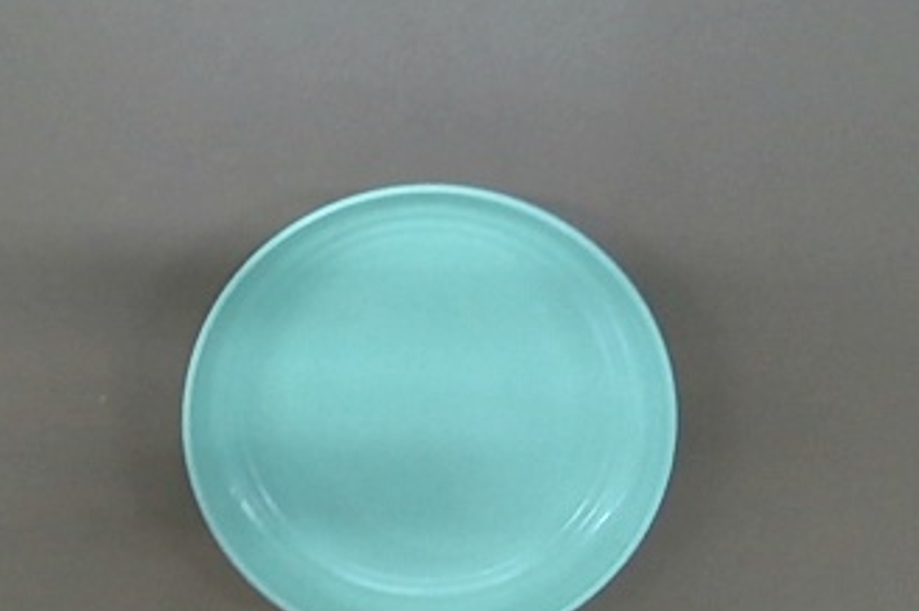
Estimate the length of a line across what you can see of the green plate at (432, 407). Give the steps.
Physical size: about 19.8 cm
Edges: (197, 342), (660, 496)
Size in the image = sqrt((660 - 197)^2 + (496 - 342)^2) = 488 px
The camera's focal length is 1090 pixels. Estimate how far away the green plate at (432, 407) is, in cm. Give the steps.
Depth = focal length * physical size / size in the image = 1090 * 19.8 / 488 = 44.2 cm
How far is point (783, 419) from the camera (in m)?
0.456
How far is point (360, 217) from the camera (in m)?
0.430
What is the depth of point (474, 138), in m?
0.438
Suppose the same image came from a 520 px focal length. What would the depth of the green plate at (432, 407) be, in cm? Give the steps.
Depth = focal length * physical size / size in the image = 520 * 19.8 / 488 = 21.1 cm
